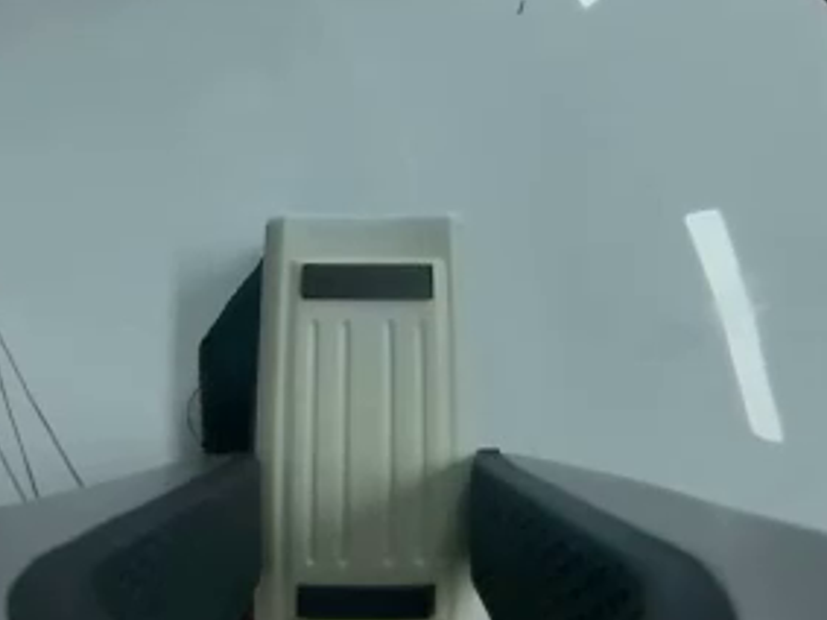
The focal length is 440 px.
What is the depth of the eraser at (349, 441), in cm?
10.1
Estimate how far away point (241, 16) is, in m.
0.167
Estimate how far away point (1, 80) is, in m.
0.166
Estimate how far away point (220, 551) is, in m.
0.073
